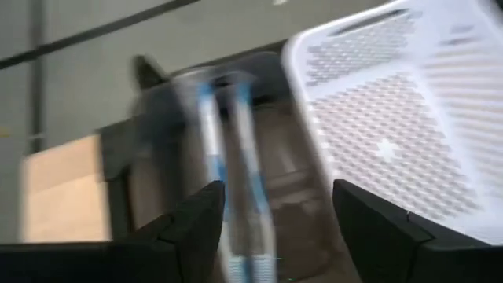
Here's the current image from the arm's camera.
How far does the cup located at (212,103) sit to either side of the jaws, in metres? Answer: 0.044 metres to the left.
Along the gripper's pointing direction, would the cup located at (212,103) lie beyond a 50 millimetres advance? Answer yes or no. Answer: Yes.
